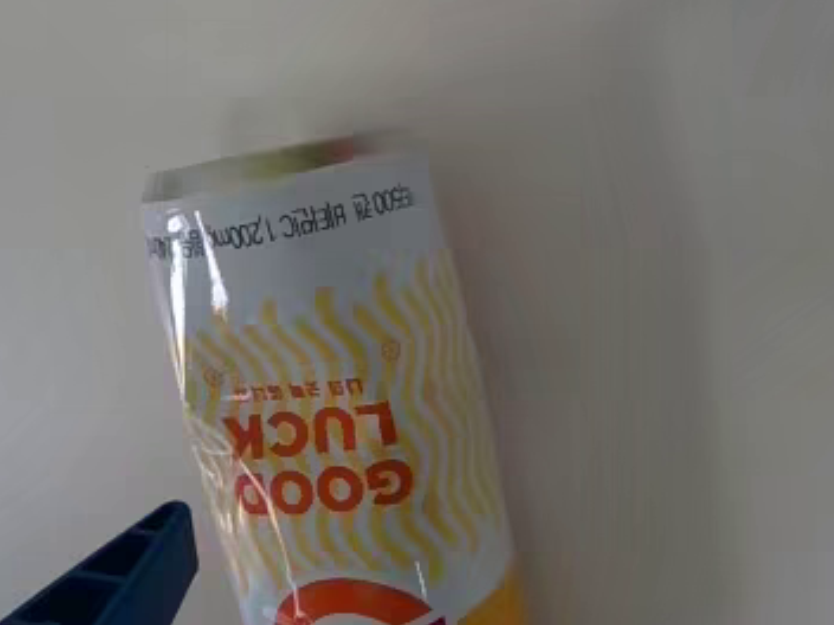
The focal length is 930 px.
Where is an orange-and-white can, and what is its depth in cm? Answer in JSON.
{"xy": [323, 351], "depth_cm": 15.4}
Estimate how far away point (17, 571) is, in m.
0.240
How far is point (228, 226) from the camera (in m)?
0.151
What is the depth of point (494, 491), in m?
0.179
